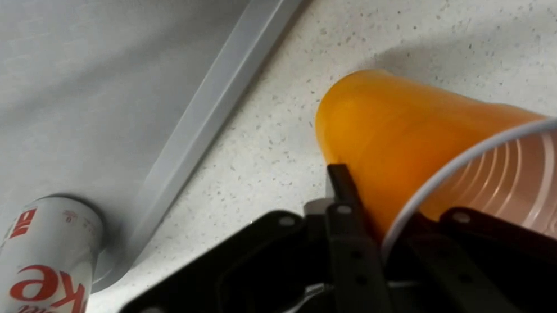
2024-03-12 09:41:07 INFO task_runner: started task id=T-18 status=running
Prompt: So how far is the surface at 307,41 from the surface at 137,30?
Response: ~10 centimetres

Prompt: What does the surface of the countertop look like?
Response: It is pale with small darker speckles scattered over it.

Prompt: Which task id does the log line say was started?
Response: T-18

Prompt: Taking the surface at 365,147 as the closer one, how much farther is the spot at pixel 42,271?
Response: ~7 centimetres

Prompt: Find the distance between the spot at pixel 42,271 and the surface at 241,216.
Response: ~14 centimetres

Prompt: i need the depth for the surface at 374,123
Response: ~16 centimetres

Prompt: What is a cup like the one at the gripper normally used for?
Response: Holding drinks

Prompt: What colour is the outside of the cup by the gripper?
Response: The outside of the cup is orange.

